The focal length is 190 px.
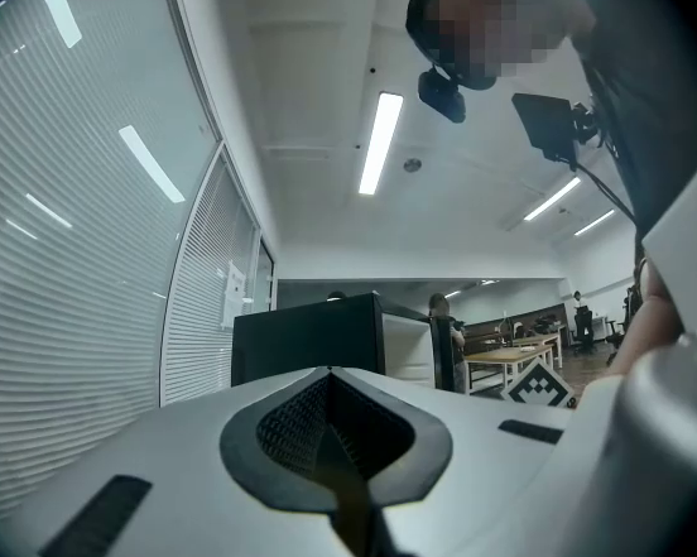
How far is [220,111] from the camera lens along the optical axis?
85.6 cm

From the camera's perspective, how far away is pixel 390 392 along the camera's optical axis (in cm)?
8.0

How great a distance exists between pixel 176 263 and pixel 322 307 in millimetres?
827

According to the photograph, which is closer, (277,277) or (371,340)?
(371,340)

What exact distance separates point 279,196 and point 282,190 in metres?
0.11

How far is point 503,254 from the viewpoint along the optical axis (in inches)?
146.34

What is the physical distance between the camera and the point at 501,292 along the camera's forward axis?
4.46 metres

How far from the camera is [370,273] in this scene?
318.3 centimetres

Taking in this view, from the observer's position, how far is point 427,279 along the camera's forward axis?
3.35 meters

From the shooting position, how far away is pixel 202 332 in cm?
84.4

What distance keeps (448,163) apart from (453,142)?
36.6 cm

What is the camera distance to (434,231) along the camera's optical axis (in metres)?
3.60

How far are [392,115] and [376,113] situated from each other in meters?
0.14

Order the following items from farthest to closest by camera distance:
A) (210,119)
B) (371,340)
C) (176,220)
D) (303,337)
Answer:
(210,119), (176,220), (303,337), (371,340)

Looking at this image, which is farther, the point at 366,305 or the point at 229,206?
the point at 229,206

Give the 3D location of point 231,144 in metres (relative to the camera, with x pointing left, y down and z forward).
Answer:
(0.844, -1.007, 1.089)

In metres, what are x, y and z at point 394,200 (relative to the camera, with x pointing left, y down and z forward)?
(-0.811, -1.345, 3.155)

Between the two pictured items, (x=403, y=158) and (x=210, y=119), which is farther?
(x=403, y=158)

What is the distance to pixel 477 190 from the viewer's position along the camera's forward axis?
2945mm

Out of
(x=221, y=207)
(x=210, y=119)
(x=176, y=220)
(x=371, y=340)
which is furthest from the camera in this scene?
(x=221, y=207)

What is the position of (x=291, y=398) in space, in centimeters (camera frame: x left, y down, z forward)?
(2.4, 5.3, 7.3)

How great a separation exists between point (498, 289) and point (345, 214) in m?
4.44

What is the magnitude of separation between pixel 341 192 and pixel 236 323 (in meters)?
2.91
